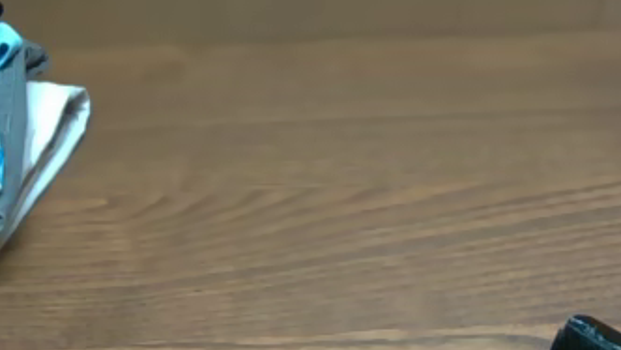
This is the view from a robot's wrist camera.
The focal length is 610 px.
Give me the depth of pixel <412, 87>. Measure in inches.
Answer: about 20.9 in
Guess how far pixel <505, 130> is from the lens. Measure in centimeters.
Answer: about 47.5 cm
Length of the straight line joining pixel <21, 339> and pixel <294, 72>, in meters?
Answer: about 0.331 m
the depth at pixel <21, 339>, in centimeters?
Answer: about 30.4 cm
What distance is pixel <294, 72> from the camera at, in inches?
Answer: about 21.7 in
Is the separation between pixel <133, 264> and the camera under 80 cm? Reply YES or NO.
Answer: YES
